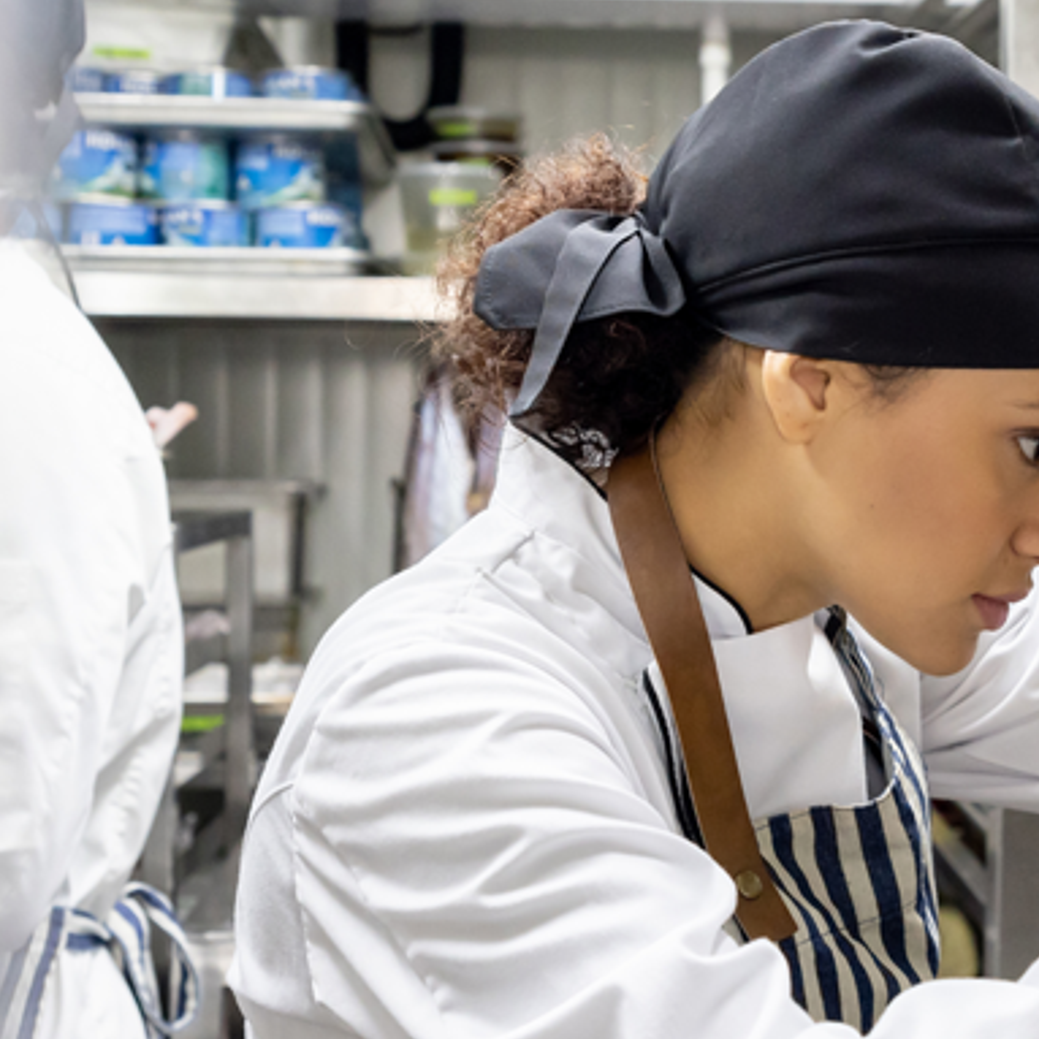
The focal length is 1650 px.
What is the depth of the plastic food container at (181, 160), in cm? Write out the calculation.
Edge pixels: (142, 167), (230, 167)
Physical size ≈ 14.0 cm
Size in pixels = 230 − 142 = 88 px
Depth = focal length × physical size / size in pixels = 1650 × 14.0 / 88 = 262.5 cm
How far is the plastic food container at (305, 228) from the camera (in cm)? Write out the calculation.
Edge pixels: (252, 226), (356, 226)
Physical size ≈ 16.6 cm
Size in pixels = 356 − 252 = 104 px
Depth = focal length × physical size / size in pixels = 1650 × 16.6 / 104 = 263.4 cm
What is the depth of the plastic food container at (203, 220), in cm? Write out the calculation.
Edge pixels: (157, 223), (248, 223)
Physical size ≈ 14.5 cm
Size in pixels = 248 − 157 = 91 px
Depth = focal length × physical size / size in pixels = 1650 × 14.5 / 91 = 262.9 cm
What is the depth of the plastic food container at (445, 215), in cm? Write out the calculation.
Edge pixels: (431, 159), (431, 271)
Physical size ≈ 19.3 cm
Size in pixels = 271 − 159 = 112 px
Depth = focal length × physical size / size in pixels = 1650 × 19.3 / 112 = 284.3 cm
